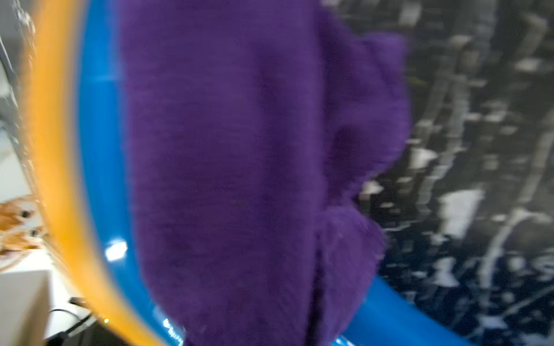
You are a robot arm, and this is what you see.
In this picture, how far from the camera is point (485, 182) in meters? No need to be exact.
Around 0.07 metres.

I want to know how far point (354, 39) is from the camera. (in meters) No need to be exact.
Around 0.07 metres.

From the camera, how far is point (466, 165) in meters? No need to be exact.
Around 0.07 metres.

i need the depth for point (454, 292)
(in meters) No need to be exact.
Around 0.08 metres.

